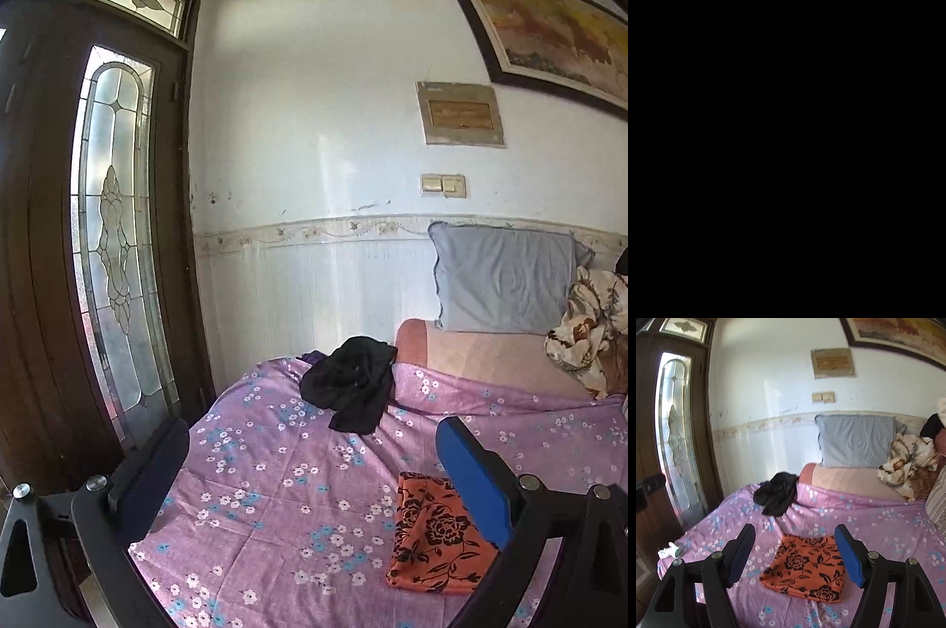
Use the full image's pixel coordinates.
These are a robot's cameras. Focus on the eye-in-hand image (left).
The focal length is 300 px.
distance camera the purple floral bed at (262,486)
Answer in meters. 0.544 meters.
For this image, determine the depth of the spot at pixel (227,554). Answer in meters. Approximately 0.366 meters.
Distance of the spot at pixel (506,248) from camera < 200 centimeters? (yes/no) Yes.
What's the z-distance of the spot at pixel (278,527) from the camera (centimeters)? Approximately 43.6 centimeters.
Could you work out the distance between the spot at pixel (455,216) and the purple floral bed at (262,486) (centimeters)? Estimated: 103.5 centimeters.
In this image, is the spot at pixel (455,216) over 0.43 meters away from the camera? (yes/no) Yes.
